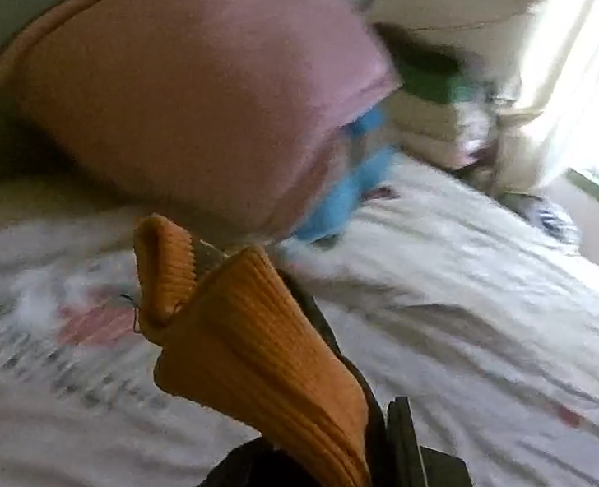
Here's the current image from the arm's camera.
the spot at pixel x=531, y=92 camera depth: 2.378 m.
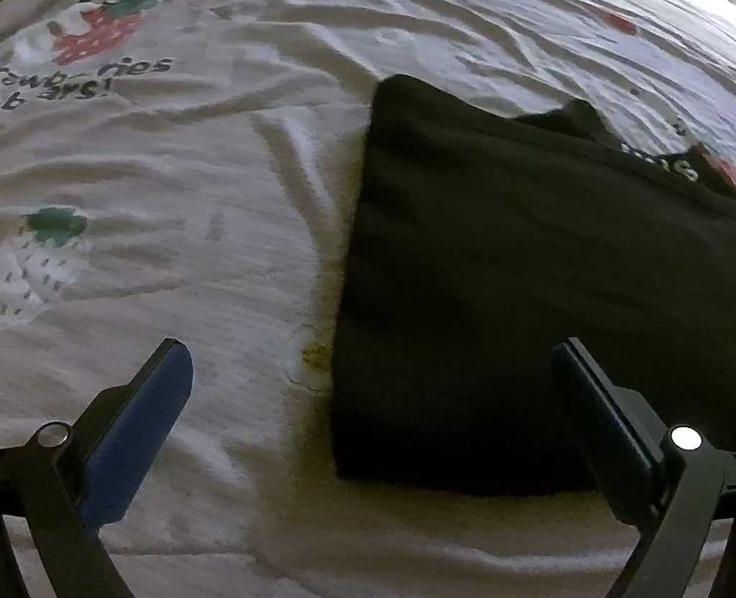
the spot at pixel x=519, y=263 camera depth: 0.193 m.
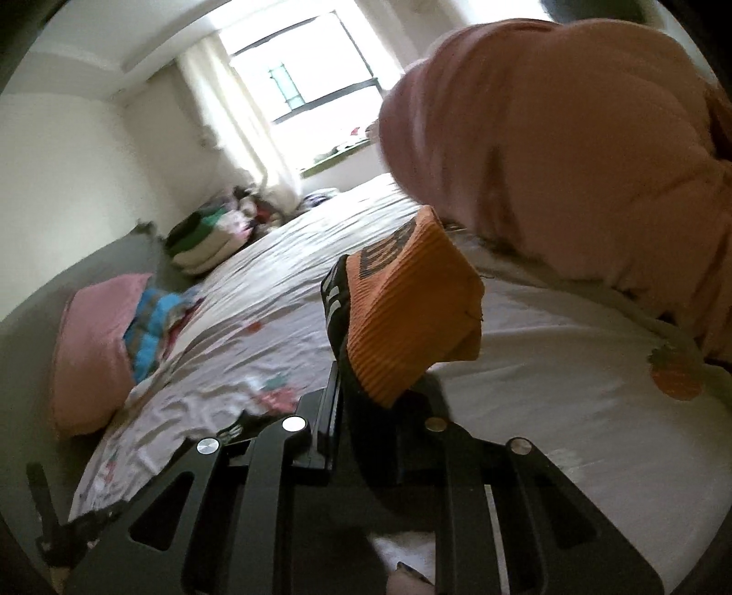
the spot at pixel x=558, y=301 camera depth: 0.259 m.
